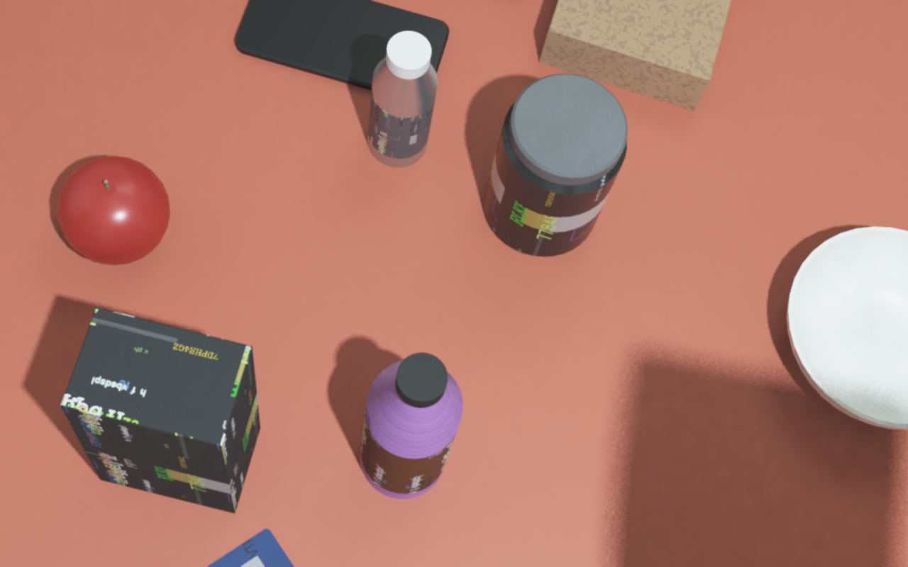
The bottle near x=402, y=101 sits 0.966 metres from the camera.
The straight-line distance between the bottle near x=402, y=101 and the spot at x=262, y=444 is 0.256 metres.
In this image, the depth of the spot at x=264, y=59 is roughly 1.075 metres.
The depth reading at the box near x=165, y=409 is 0.791 metres.
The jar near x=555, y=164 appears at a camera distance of 0.919 metres.
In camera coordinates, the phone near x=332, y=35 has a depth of 1.083 metres.
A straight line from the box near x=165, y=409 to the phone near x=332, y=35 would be 0.399 metres long.
